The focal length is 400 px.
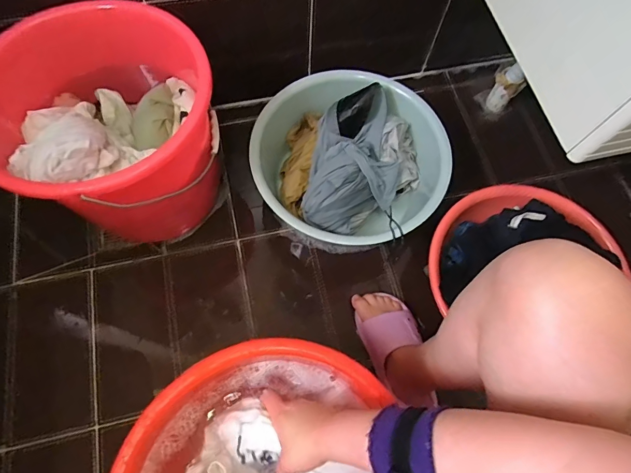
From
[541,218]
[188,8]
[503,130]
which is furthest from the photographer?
[503,130]

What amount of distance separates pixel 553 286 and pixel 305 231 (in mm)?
449

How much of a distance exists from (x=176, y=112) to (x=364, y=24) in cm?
57.9

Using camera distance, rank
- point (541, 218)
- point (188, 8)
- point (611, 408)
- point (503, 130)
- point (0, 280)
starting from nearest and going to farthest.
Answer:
1. point (611, 408)
2. point (541, 218)
3. point (188, 8)
4. point (0, 280)
5. point (503, 130)

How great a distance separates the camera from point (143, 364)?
1.352 m

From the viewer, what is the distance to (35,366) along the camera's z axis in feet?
2.622

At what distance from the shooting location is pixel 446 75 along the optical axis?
1.003 meters

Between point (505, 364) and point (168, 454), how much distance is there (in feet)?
1.324

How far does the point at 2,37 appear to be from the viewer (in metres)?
0.630

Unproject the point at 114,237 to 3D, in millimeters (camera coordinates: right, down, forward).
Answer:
(-428, 3, 843)

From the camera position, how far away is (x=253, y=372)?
0.528 m

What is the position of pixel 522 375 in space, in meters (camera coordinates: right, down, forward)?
(0.180, 0.121, 0.345)

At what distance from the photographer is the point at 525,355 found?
13.48 inches

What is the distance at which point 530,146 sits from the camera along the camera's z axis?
102.0 centimetres

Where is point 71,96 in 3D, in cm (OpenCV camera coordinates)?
(-45.5, -26.1, 73.6)

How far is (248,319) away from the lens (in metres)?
0.810

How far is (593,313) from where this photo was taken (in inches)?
12.58

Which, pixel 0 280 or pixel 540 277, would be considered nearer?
pixel 540 277

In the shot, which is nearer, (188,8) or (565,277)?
(565,277)

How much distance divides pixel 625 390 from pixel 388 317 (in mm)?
428

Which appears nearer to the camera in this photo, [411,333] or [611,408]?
[611,408]

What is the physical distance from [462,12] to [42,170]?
86.8 cm

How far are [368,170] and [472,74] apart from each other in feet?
1.395
